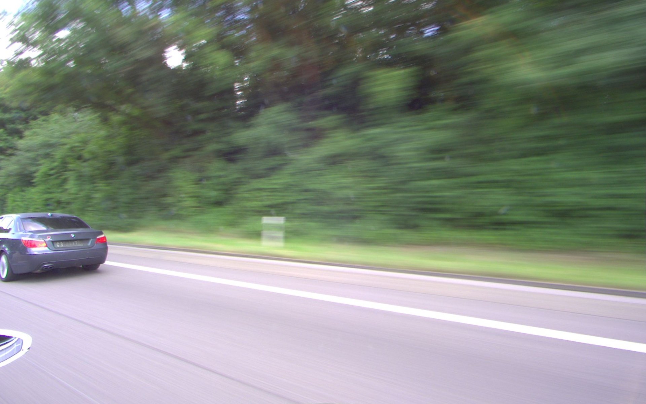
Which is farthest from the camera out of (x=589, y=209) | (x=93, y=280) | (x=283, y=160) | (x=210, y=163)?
(x=210, y=163)

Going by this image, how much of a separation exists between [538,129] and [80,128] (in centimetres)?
3455

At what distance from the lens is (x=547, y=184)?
348 inches

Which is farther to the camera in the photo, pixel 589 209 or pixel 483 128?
pixel 483 128

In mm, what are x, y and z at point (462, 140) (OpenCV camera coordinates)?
(4726, -2215, 11225)

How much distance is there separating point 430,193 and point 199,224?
1123 cm

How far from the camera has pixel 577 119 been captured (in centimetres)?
873

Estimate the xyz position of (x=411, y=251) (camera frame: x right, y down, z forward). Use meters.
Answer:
(2.65, 1.25, 9.86)

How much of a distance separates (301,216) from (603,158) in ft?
32.1

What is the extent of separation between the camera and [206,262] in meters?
9.71

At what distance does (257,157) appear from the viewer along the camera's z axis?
588 inches

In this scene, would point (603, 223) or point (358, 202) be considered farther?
point (358, 202)

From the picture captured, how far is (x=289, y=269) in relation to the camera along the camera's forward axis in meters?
8.48

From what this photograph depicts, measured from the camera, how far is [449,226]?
10.5 metres

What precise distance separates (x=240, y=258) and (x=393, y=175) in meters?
5.75

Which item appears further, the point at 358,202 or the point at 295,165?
the point at 295,165

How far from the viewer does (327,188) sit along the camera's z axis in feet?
41.6

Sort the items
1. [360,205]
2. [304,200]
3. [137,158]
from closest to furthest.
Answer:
[360,205], [304,200], [137,158]

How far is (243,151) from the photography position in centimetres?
1817

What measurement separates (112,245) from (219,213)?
918 cm

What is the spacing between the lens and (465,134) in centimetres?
1301

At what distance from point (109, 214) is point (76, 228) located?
16390 millimetres

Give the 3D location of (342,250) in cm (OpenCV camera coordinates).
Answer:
(62, 132, 1065)
